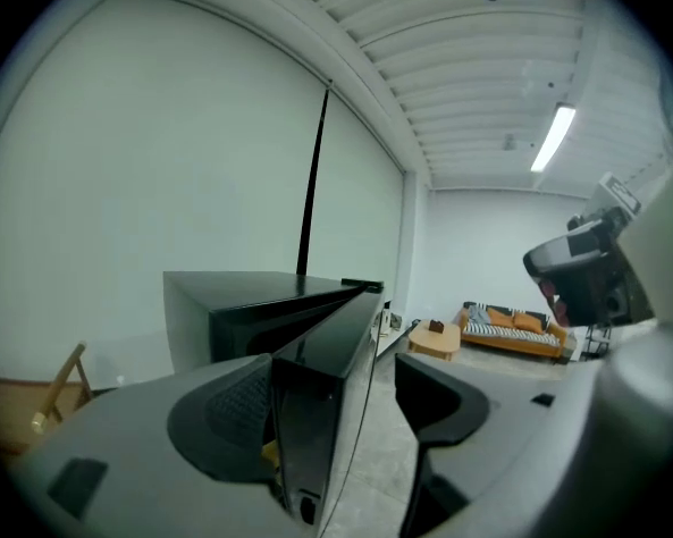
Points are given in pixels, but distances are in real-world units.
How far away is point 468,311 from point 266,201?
130.89 inches

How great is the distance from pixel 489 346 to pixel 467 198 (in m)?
2.71

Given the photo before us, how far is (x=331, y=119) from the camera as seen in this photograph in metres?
1.13

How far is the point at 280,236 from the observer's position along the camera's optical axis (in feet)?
3.18

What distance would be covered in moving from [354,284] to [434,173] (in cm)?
349.1

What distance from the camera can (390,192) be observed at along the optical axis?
2.10 m

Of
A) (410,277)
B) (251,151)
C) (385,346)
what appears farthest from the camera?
(410,277)

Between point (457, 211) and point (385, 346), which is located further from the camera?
point (457, 211)

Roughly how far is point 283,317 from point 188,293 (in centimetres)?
12.1

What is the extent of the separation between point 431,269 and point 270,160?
3276 mm

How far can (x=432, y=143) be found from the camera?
6.443 feet

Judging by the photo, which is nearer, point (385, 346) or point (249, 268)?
point (249, 268)

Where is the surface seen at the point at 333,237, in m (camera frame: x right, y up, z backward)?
(-0.026, 0.240, -1.299)

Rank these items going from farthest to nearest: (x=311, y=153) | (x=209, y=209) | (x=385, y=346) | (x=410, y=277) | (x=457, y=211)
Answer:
(x=457, y=211) > (x=410, y=277) > (x=385, y=346) > (x=311, y=153) > (x=209, y=209)

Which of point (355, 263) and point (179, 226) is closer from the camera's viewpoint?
point (179, 226)

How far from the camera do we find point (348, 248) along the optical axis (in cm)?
147.6

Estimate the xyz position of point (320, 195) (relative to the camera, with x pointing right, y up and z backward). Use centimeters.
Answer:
(-11.1, 51.5, -114.8)

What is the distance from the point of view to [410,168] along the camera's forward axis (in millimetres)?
2268

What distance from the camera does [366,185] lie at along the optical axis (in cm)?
160.5

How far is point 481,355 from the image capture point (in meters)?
1.89

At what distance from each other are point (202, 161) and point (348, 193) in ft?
3.58

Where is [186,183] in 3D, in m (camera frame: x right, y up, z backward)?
(-0.629, 0.364, -0.543)

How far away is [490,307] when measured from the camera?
2421 millimetres
